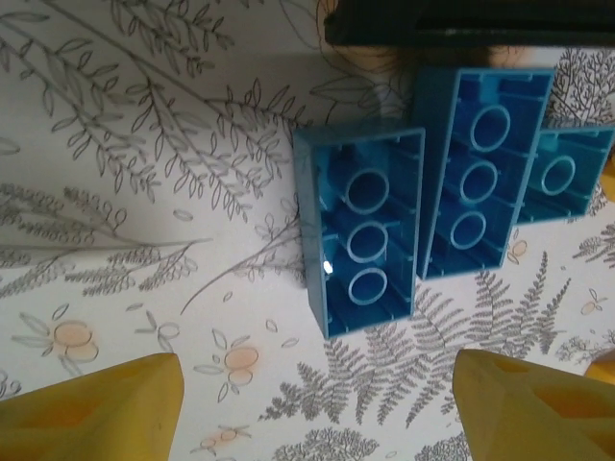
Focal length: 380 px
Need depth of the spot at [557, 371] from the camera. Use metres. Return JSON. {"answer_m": 0.076}
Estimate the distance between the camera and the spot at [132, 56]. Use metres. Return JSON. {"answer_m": 0.093}
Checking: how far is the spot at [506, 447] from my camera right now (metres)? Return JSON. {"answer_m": 0.070}
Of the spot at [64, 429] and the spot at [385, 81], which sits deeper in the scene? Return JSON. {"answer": "spot at [385, 81]"}
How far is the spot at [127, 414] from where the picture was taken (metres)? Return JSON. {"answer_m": 0.068}
